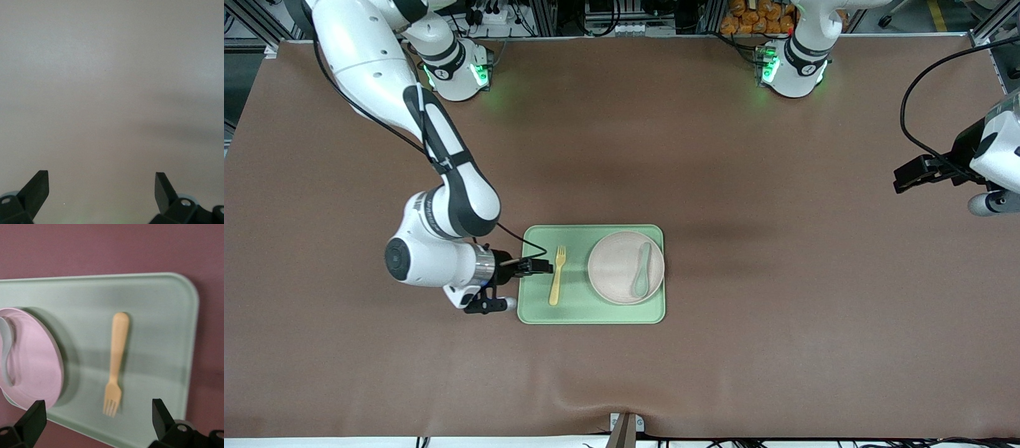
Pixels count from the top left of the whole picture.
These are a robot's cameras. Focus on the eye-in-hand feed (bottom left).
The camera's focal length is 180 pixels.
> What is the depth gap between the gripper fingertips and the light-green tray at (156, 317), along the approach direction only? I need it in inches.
About 2.5 in
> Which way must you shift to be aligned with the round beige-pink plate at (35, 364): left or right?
Left
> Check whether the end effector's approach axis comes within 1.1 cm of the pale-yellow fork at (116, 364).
No
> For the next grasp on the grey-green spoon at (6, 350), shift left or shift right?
Left
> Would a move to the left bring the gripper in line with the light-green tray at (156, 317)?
No
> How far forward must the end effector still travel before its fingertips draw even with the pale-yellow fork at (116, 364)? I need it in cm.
About 9.5 cm
